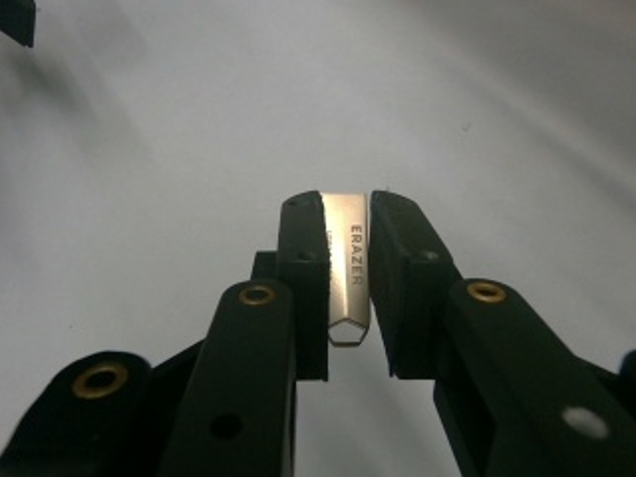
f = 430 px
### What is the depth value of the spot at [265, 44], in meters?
about 0.221 meters

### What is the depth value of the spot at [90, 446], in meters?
about 0.049 meters

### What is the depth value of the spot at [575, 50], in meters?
about 0.180 meters

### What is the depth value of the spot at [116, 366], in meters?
about 0.061 meters

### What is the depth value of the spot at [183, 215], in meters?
about 0.190 meters

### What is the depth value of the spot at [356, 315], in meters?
about 0.094 meters

